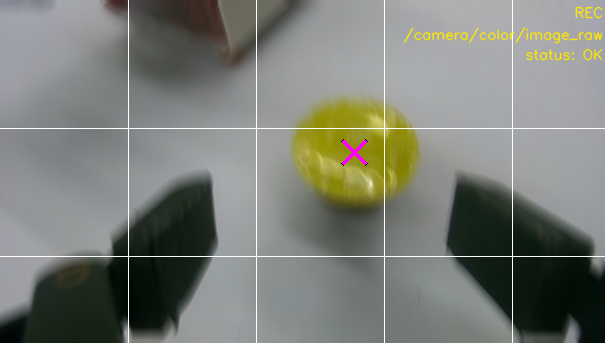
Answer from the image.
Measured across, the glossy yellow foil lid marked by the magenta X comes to 2.1 inches.
